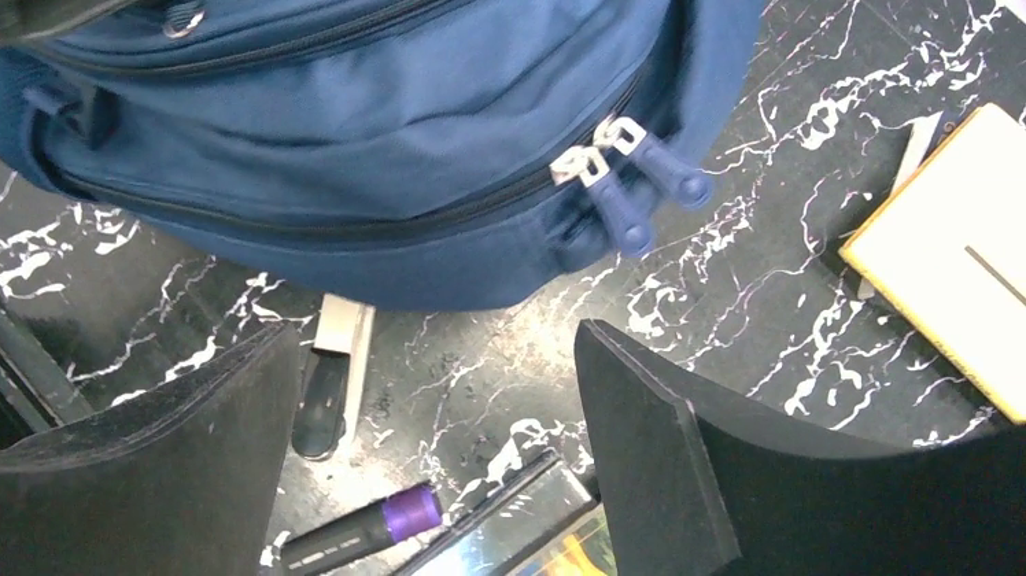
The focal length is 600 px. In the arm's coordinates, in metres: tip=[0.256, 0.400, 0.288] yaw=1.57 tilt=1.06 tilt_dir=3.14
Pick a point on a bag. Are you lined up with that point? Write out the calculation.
Bag: pixel (362, 115)
Spot straight below the gripper: (429, 350)
Error right in the picture ≈ -0.016 m
Error up in the picture ≈ 0.060 m
Picture right, in the arm's axes = (cos(yaw), sin(yaw)) = (cos(1.57), sin(1.57)) = (0.001, 1.000)
Picture up, in the arm's axes = (-sin(yaw), cos(yaw)) = (-1.000, 0.001)
Move = error right × picture right + error up × picture up = -0.016 × (0.001, 1.000) + 0.060 × (-1.000, 0.001) = (-0.060, -0.016) m
Goal = tip + move = (0.256, 0.400) + (-0.060, -0.016) = (0.196, 0.384) m
Length of the move = √((-0.060)² + (-0.016)²) = 0.062 m
Lined up (within 0.02 m)? 0.062 ≥ 0.02, so no
